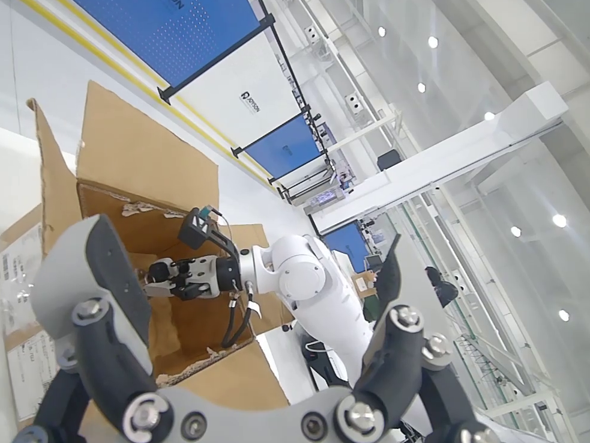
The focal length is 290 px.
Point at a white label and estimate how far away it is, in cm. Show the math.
Position in the image: (17, 262)
Opposite edges: (20, 237), (20, 329)
Size in the image = 329 − 237 = 92 px
Real size ≈ 10.5 cm
Distance from the camera = focal length × real size ÷ size in the image = 290 × 10.5 ÷ 92 = 33.1 cm
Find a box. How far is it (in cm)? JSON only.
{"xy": [140, 177], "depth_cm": 39.1}
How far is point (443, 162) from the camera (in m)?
5.641
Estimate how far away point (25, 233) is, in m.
0.328
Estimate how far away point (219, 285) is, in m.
0.451
